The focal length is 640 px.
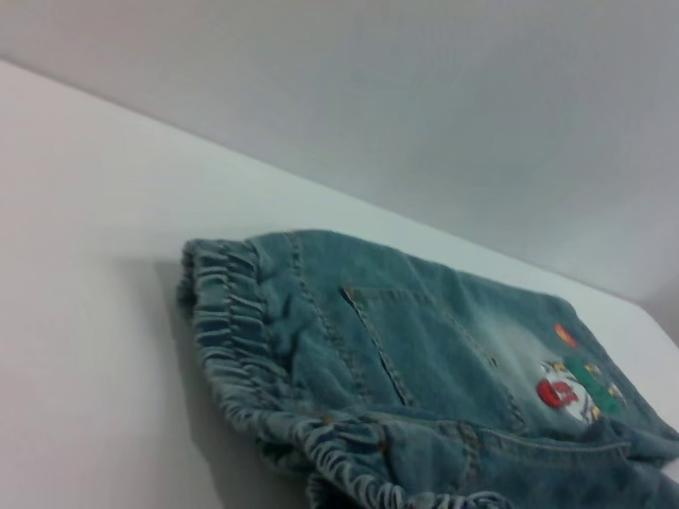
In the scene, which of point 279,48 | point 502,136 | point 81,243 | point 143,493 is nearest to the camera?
point 143,493

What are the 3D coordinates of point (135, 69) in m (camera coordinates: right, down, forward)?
(-0.121, -0.117, 0.403)

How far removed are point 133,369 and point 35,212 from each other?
0.099 metres

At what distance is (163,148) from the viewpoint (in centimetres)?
43.6

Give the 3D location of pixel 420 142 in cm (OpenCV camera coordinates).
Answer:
(7.1, -9.3, 52.0)

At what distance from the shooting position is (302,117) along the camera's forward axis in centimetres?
46.7

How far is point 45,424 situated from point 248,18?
10.42 inches

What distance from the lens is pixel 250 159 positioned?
48.6 cm

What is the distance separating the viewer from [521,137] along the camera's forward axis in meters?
0.552

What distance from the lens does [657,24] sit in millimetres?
506

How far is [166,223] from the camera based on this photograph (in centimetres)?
37.7

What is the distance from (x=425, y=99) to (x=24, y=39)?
0.884ft

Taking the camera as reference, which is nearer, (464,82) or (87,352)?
(87,352)

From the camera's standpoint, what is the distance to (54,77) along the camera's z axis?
0.395 meters

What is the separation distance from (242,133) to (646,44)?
1.075 feet

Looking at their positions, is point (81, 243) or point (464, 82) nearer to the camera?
point (81, 243)

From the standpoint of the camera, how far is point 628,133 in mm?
597

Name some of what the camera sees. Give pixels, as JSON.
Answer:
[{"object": "elastic band", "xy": [228, 319]}]
